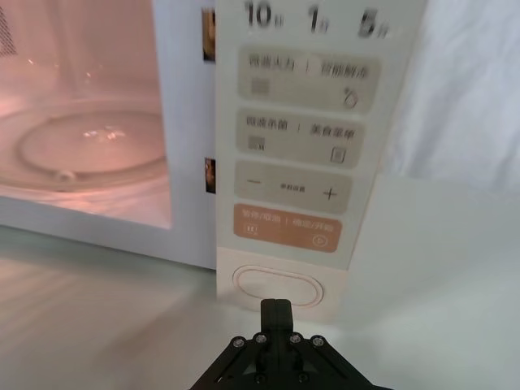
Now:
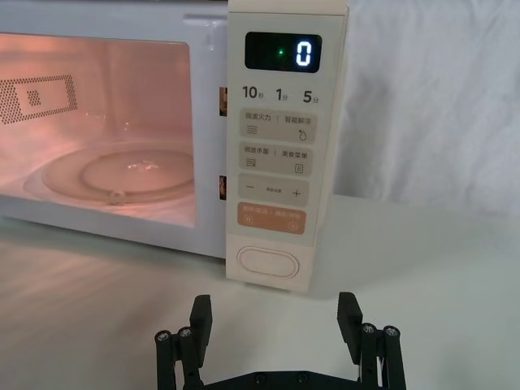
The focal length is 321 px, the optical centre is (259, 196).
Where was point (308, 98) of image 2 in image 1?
[368, 28]
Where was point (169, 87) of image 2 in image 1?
[139, 27]
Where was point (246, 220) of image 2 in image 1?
[247, 230]
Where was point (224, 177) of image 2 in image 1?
[213, 161]
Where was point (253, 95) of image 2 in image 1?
[263, 21]
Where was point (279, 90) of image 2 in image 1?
[313, 11]
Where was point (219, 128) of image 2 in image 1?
[204, 84]
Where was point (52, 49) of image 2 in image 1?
out of view
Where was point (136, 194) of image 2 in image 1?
[91, 176]
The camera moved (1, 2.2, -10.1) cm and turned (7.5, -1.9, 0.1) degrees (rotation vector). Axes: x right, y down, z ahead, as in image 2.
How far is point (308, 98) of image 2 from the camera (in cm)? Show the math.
In image 1: (368, 28)
Lens distortion: small
With the camera's turn undone = (368, 28) rotated by (-7.5, 1.9, -0.1) degrees = (373, 77)
Parallax in x = 373 − 308 = 65 px
Pixels from centre = 373 − 259 = 114 px
Depth = (focal length × move right − pixels from centre × move ahead) ÷ parallax = (321 × 1 − 114 × (-10.1)) ÷ 65 = (321 − (-1151.4)) ÷ 65 = 1472.4 ÷ 65 = 22.7 cm
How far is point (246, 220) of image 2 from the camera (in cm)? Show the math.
In image 1: (247, 230)
Lens distortion: small
With the camera's turn undone = (247, 230) rotated by (-7.5, 1.9, -0.1) degrees = (258, 273)
Parallax in y = 273 − 220 = 53 px
Pixels from centre = 273 − 196 = 77 px
Depth = (focal length × move down − pixels from centre × move ahead) ÷ parallax = (321 × 2.2 − 77 × (-10.1)) ÷ 53 = (706.2 − (-777.7)) ÷ 53 = 1483.9 ÷ 53 = 28.0 cm
